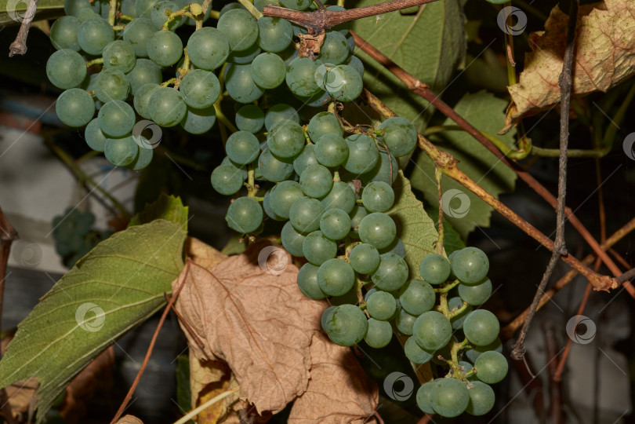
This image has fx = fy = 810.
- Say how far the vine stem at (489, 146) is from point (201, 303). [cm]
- Roughly 13.3 cm
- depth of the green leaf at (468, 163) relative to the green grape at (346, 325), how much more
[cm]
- Roughly 11.9 cm
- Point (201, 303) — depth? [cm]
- Roughly 31.5 cm
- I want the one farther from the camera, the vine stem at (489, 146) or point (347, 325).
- The vine stem at (489, 146)
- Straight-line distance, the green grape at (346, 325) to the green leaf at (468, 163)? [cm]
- Roughly 14.5 cm
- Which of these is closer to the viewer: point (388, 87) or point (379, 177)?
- Point (379, 177)
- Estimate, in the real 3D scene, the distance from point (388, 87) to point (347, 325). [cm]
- Roughly 11.4 cm
